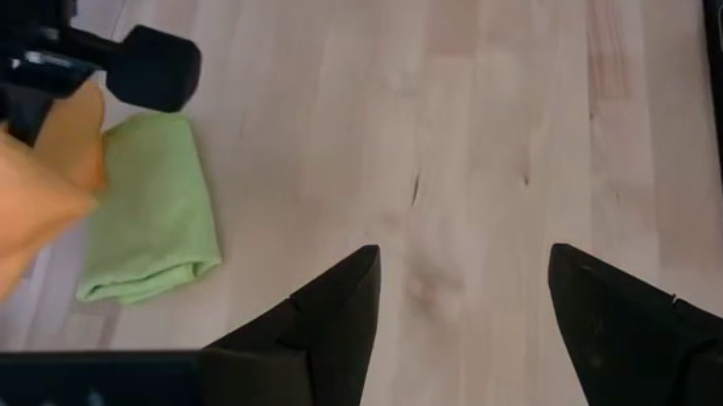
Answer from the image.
In an unaltered print of this photo, which half, left or right, should you tell a friend to check for the part of the orange cloth near (x=52, y=175)?
Answer:
left
Which direction, right or left, would you tug the orange cloth near (x=52, y=175) to get it nearer the middle of the image?
Answer:
right
If a pan meant to centre the green towel near (x=153, y=251) went the wrong way, which edge of the view would the green towel near (x=153, y=251) drift toward, right or left?
Answer:
left
